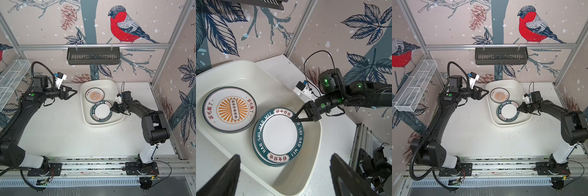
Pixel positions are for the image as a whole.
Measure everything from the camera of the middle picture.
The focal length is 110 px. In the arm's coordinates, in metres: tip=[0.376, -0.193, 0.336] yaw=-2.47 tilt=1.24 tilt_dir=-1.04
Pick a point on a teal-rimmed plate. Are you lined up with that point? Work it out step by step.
Teal-rimmed plate: pixel (280, 134)
Where the gripper would land if lowered straight down: (240, 192)
Offset right in the picture ≈ 0.098 m
Offset up in the picture ≈ 0.155 m
Picture right, in the arm's axes = (cos(yaw), sin(yaw)) = (cos(-2.47), sin(-2.47)) = (-0.783, -0.622)
Picture up, in the arm's axes = (-sin(yaw), cos(yaw)) = (0.622, -0.783)
Move = offset right × picture right + offset up × picture up = 0.098 × (-0.783, -0.622) + 0.155 × (0.622, -0.783) = (0.020, -0.182) m
Goal = tip + move = (0.376, -0.193) + (0.020, -0.182) = (0.396, -0.375) m
Length of the move = √(0.020² + (-0.182)²) = 0.183 m
Lined up (within 0.02 m)? 0.183 ≥ 0.02, so no
